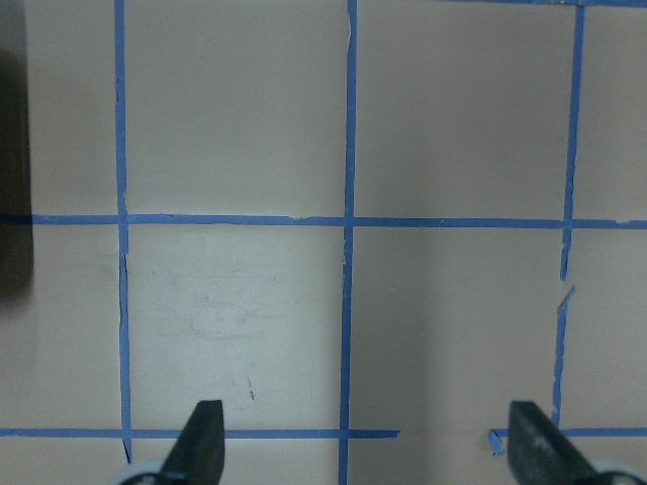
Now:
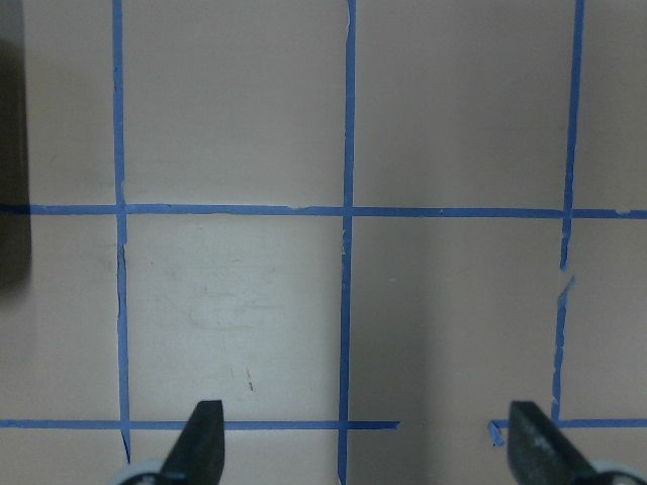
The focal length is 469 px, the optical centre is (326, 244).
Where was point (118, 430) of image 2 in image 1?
[120, 439]
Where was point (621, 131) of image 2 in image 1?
[621, 142]
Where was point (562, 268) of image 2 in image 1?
[562, 278]
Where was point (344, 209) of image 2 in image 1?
[345, 219]
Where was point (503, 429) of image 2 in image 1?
[503, 438]
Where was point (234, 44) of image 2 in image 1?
[235, 55]
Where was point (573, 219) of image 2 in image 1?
[573, 229]
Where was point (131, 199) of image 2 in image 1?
[133, 209]
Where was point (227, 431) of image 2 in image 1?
[228, 440]
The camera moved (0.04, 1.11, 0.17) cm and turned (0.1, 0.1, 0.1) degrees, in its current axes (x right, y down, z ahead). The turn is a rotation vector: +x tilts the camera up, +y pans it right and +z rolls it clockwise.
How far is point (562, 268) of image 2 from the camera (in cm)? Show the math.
In image 1: (562, 278)
Lens distortion: small
Without the rotation = (562, 278) rotated by (-0.1, -0.1, -0.1) degrees = (561, 278)
Shift in y = 278 - 268 = 10 px
Pixels from centre = 278 - 244 = 34 px
Depth = (focal length * move down - pixels from centre * move ahead) / shift = (469 * 1.11 - 34 * 0.17) / 10 = (520.59 - 5.78) / 10 = 514.81 / 10 = 51.5 cm
